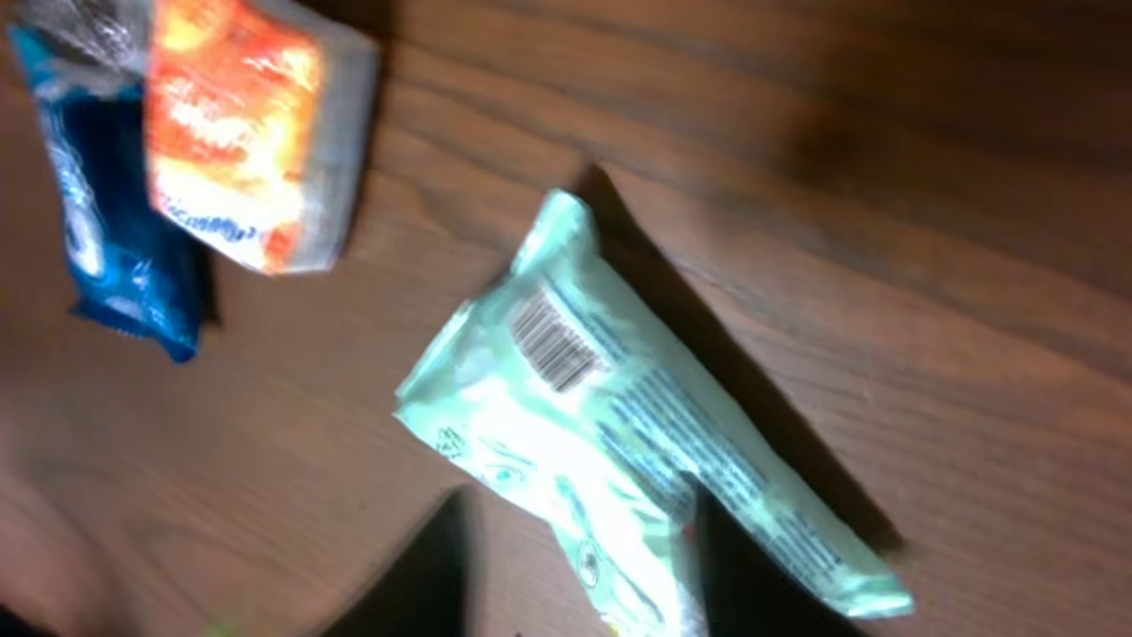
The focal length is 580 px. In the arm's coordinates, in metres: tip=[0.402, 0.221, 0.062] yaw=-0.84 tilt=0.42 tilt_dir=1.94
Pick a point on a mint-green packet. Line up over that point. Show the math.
Mint-green packet: at (559, 397)
Going straight down, the gripper lands at: (633, 417)
Offset right in the picture ~ -0.019 m
Offset up in the picture ~ 0.003 m
Picture right, in the arm's axes = (cos(yaw), sin(yaw)) = (cos(-0.84), sin(-0.84)) = (0.667, -0.745)
Picture up, in the arm's axes = (-sin(yaw), cos(yaw)) = (0.745, 0.667)
Move = offset right * picture right + offset up * picture up = -0.019 * (0.667, -0.745) + 0.003 * (0.745, 0.667) = (-0.010, 0.016) m
New position = tip + move = (0.402, 0.221) + (-0.010, 0.016) = (0.392, 0.237) m
Distance to move = sqrt((-0.010)**2 + 0.016**2) = 0.019 m
Lined up already (within 0.02 m)? 0.019 < 0.02, so yes
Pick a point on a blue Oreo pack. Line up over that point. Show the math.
Blue Oreo pack: at (131, 255)
Going straight down, the gripper lands at: (633, 417)
Offset right in the picture ~ -0.173 m
Offset up in the picture ~ 0.026 m
Picture right, in the arm's axes = (cos(yaw), sin(yaw)) = (cos(-0.84), sin(-0.84)) = (0.667, -0.745)
Picture up, in the arm's axes = (-sin(yaw), cos(yaw)) = (0.745, 0.667)
Move = offset right * picture right + offset up * picture up = -0.173 * (0.667, -0.745) + 0.026 * (0.745, 0.667) = (-0.096, 0.146) m
New position = tip + move = (0.402, 0.221) + (-0.096, 0.146) = (0.306, 0.367) m
Distance to move = sqrt((-0.096)**2 + 0.146**2) = 0.175 m
Lined up already (within 0.02 m)? 0.175 >= 0.02, so no
